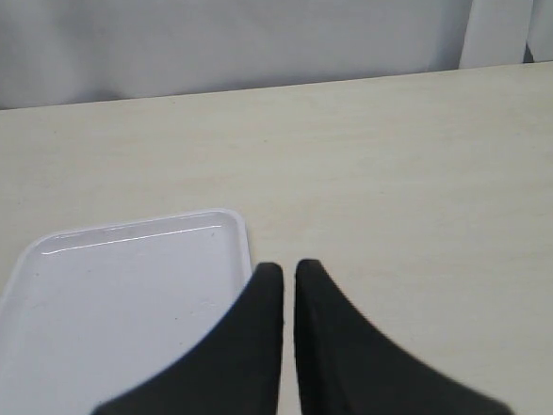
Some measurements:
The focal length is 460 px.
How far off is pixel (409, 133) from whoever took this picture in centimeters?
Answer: 55
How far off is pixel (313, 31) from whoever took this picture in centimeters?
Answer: 66
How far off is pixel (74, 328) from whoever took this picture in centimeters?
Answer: 36
